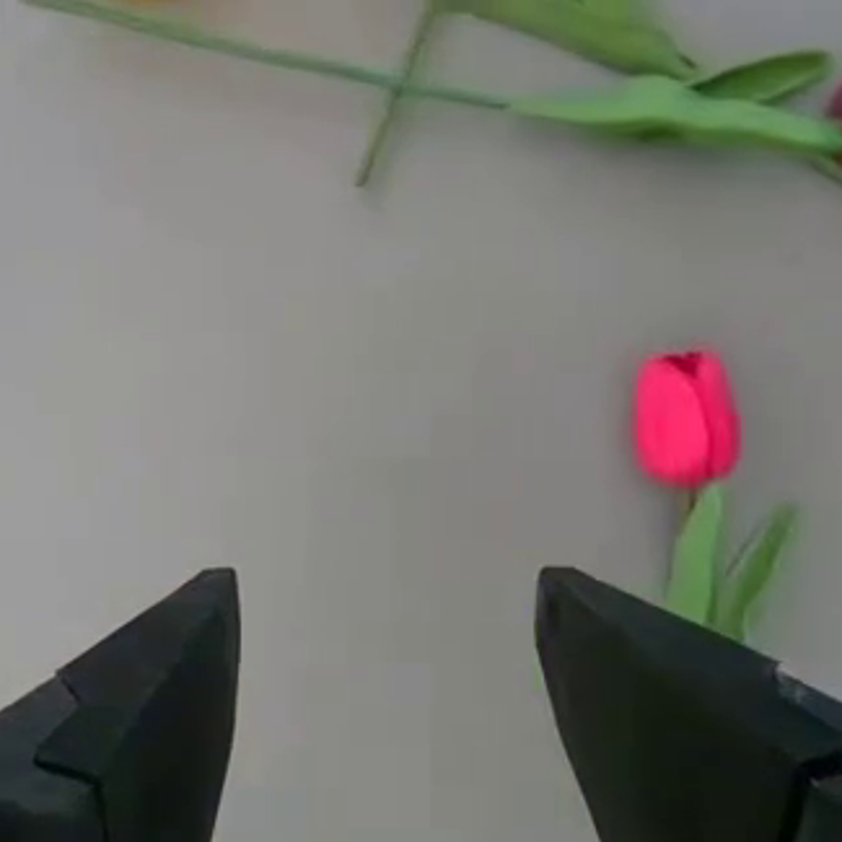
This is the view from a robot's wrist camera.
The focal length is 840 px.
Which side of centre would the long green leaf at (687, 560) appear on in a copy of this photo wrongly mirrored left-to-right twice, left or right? right
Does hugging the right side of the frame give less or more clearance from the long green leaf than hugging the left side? less
